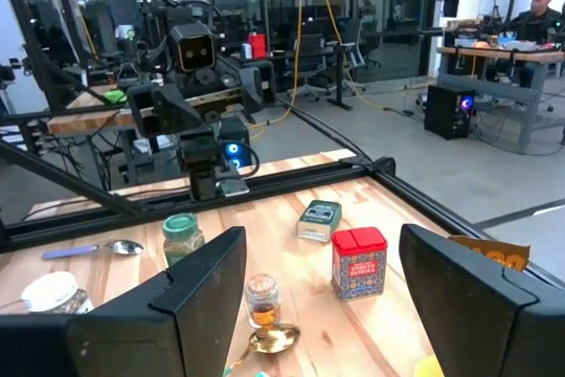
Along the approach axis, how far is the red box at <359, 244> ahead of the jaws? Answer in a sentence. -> The along-axis distance from the fingertips to the red box at <359, 244> works out to 272 millimetres.
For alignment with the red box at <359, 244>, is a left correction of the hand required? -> no
